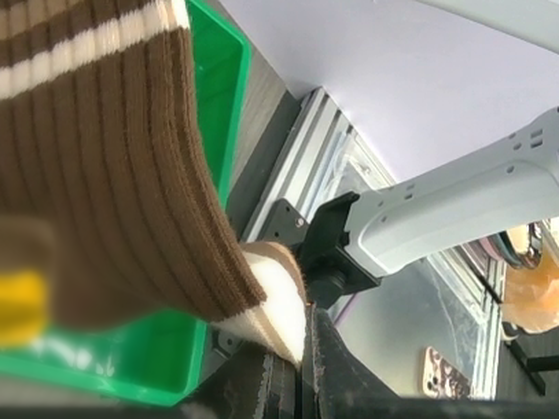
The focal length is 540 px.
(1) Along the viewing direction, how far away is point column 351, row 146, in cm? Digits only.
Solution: 77.7
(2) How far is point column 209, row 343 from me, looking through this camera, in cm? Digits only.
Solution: 50.7
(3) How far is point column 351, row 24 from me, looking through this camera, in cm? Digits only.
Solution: 68.0
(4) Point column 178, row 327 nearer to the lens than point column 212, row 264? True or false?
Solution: false
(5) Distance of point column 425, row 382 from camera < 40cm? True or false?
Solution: false
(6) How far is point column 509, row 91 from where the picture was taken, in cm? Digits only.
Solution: 68.4
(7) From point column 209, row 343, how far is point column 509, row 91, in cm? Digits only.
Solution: 48.8
